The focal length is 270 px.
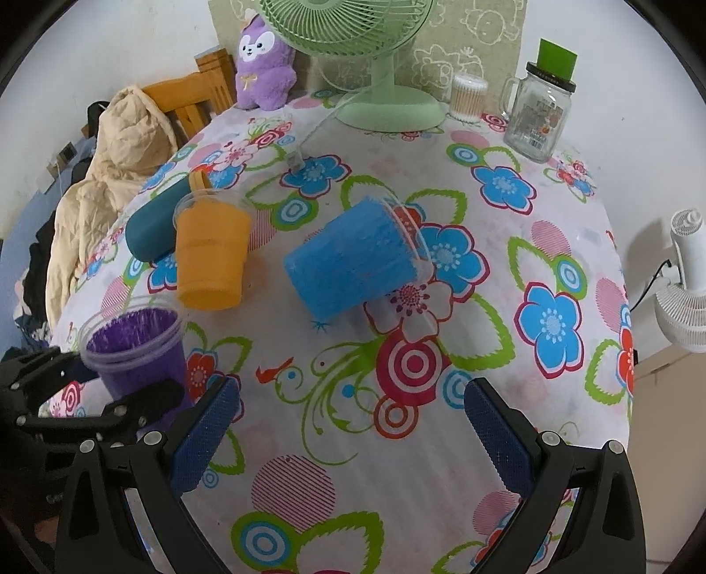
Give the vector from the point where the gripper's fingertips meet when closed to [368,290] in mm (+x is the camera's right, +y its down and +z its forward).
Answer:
(10, -43, 39)

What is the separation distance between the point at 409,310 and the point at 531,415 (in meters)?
0.13

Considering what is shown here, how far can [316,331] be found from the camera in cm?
19.9

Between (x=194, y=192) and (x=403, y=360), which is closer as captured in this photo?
(x=403, y=360)

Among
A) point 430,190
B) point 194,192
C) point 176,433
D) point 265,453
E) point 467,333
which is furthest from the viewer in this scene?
point 430,190

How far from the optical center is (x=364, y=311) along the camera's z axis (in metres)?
0.20

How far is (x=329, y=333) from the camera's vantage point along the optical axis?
198 mm

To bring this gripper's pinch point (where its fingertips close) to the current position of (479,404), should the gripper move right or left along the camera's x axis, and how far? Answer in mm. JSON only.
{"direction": "right", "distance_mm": 50}

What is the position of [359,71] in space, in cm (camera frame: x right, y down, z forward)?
(1.7, -43.2, 37.7)

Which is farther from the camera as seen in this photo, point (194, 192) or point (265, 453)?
point (194, 192)

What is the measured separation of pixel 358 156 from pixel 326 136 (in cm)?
7.6

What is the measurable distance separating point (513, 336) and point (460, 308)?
5.0 centimetres

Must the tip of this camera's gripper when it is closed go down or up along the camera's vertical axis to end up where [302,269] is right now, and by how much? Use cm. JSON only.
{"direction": "up", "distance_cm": 5.6}

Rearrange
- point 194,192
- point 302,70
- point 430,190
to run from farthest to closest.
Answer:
1. point 302,70
2. point 430,190
3. point 194,192

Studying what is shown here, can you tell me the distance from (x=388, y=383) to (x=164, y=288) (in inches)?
9.15

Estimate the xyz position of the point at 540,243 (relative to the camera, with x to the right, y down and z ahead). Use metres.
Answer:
(0.190, -0.058, 0.221)

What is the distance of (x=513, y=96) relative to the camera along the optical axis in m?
0.31

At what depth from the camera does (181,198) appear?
21.4cm

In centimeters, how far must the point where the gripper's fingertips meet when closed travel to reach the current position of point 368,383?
5.4

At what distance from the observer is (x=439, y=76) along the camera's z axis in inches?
13.31

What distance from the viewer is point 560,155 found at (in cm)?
30.1

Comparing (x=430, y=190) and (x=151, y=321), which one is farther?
(x=430, y=190)

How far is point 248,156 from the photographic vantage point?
32.2cm

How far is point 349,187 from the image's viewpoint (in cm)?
26.8

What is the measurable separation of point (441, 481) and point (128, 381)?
0.20 meters

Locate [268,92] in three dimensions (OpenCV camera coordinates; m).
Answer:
(-0.148, -0.374, 0.363)
